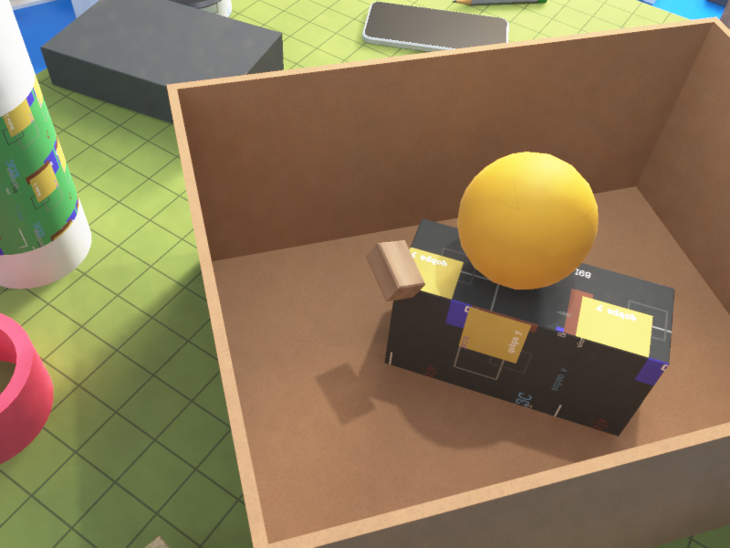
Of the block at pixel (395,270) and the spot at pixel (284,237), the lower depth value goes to the block at pixel (395,270).
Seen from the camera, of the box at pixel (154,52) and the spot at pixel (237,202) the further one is the box at pixel (154,52).
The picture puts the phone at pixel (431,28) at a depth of 31 inches.
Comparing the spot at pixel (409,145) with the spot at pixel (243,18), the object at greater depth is the spot at pixel (243,18).
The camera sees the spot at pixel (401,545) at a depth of 12 inches.
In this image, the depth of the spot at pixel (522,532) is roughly 14 inches.
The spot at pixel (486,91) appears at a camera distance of 21 inches.
